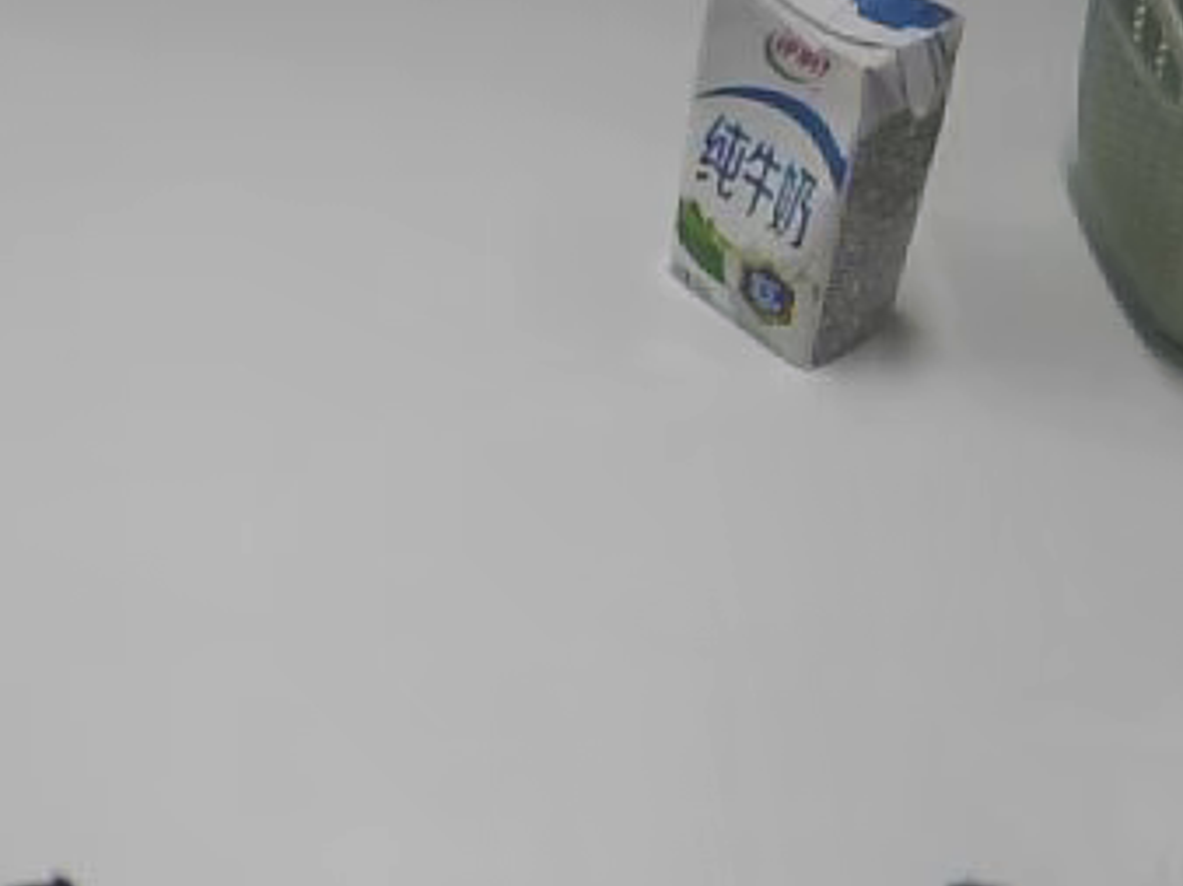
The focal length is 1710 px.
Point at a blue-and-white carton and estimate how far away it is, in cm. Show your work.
Location: (824, 75)
Edge pixels: (691, 121), (925, 179)
Size in pixels = √((925 − 691)² + (179 − 121)²) = 241 px
Real size ≈ 7.1 cm
Depth = focal length × real size / size in pixels = 1710 × 7.1 / 241 = 50.4 cm
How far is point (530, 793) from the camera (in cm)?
41.7
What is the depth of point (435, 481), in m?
0.489
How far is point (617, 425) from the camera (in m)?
0.505
